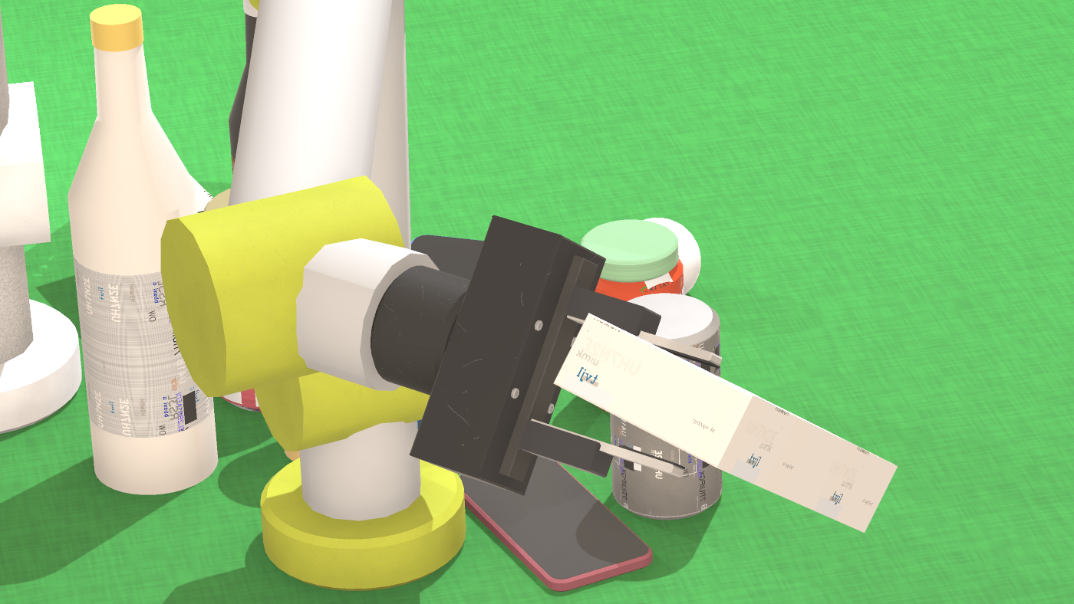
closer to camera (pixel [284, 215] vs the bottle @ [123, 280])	pixel [284, 215]
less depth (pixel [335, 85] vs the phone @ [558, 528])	pixel [335, 85]
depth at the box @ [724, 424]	1.8 metres
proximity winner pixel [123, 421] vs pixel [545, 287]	pixel [545, 287]
